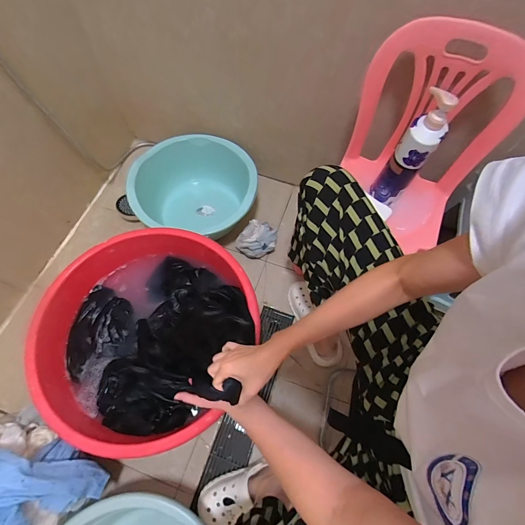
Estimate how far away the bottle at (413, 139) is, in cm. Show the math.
Edges: (450, 92), (382, 203)
True span ≈ 27.3 cm
Span in pixels = √((450 - 382)² + (203 - 92)²) = 130 px
Focal length ≈ 300 px
Depth = focal length × true span / span in pixels = 300 × 27.3 / 130 = 63.0 cm
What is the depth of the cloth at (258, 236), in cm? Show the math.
Edges: (269, 225), (245, 256)
True span ≈ 12.3 cm
Span in pixels = √((269 - 245)² + (256 - 225)²) = 39 px
Depth = focal length × true span / span in pixels = 300 × 12.3 / 39 = 94.6 cm
